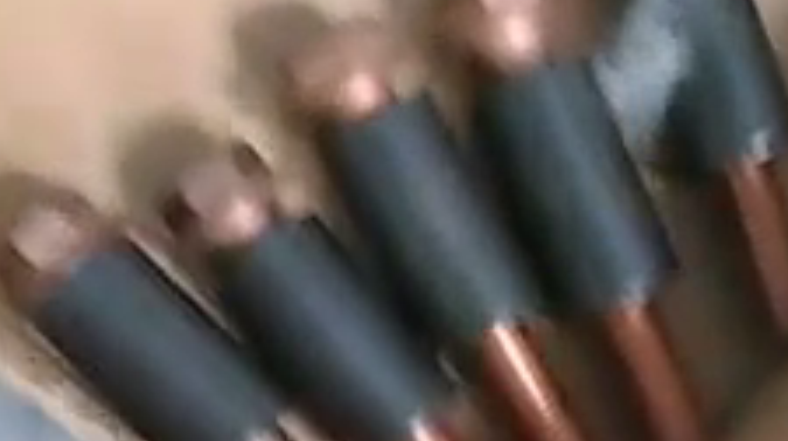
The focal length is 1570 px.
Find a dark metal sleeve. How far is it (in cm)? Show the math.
Position in the image: (327, 337)
Endpoints: (252, 242), (408, 435)
Apparent size = sqrt((408 - 252)**2 + (435 - 242)**2) = 248 px
Actual size ~ 3.4 cm
Depth = focal length * actual size / apparent size = 1570 * 3.4 / 248 = 21.5 cm
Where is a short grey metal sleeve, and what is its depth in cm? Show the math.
Position in the image: (583, 208)
Endpoints: (522, 74), (625, 304)
Apparent size = sqrt((625 - 522)**2 + (304 - 74)**2) = 252 px
Actual size ~ 3.6 cm
Depth = focal length * actual size / apparent size = 1570 * 3.6 / 252 = 22.4 cm
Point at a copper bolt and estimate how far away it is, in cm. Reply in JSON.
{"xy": [670, 407], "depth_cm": 22.3}
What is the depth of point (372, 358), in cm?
21.6
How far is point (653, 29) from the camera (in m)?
0.230
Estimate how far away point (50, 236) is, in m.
0.218
